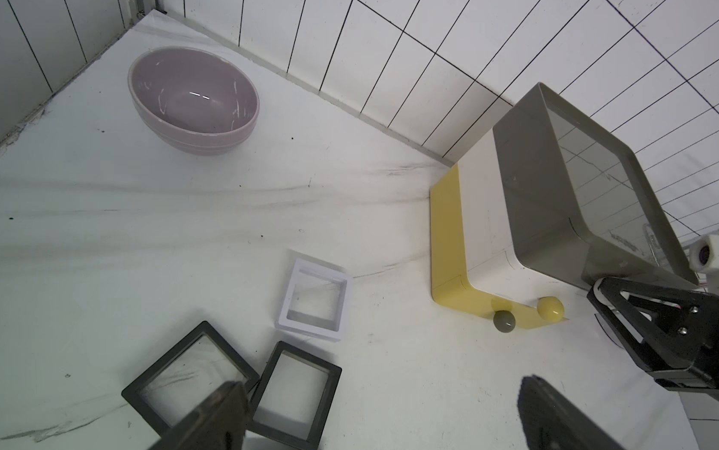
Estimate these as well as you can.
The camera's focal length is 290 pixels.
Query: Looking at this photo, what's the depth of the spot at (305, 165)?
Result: 400 mm.
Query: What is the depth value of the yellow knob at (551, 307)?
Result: 326 mm.
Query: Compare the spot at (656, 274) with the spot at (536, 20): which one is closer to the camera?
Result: The spot at (656, 274).
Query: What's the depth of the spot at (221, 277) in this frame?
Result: 295 mm.
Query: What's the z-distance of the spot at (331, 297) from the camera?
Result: 336 mm.
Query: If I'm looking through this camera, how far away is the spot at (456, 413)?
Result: 343 mm.
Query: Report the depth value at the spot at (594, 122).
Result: 344 mm.
